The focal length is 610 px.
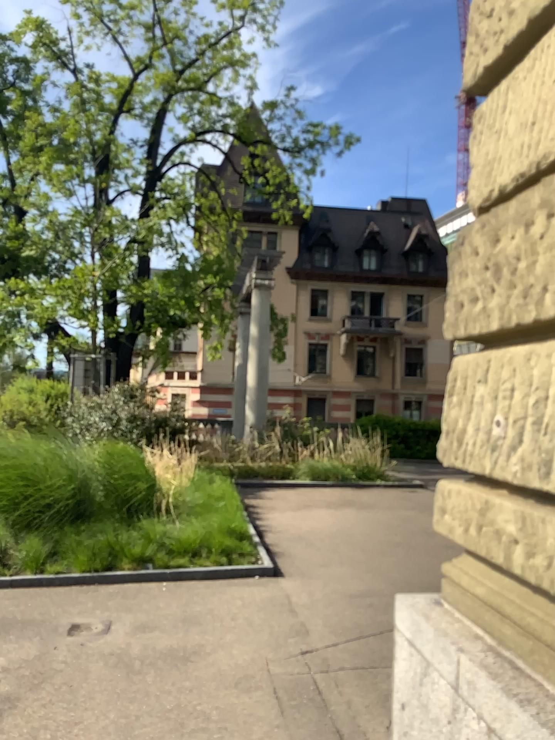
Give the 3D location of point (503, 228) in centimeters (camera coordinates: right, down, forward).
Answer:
(75, -44, 204)

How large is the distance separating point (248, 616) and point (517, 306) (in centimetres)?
315

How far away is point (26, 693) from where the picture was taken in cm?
316

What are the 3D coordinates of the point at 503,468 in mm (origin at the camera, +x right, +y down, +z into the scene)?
(739, 347, 1999)

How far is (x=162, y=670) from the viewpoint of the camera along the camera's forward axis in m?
3.45

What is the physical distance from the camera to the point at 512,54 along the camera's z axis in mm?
2135

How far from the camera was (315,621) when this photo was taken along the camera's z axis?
4109 millimetres

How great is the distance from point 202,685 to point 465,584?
5.88 feet

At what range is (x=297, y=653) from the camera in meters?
3.65

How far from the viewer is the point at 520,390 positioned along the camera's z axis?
1974 millimetres

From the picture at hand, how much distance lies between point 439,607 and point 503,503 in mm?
603

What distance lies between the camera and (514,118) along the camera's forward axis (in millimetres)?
2104

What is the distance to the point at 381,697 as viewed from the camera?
3096 mm

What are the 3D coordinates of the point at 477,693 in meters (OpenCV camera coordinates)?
(0.60, 0.99, 1.84)

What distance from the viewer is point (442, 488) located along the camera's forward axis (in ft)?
7.58
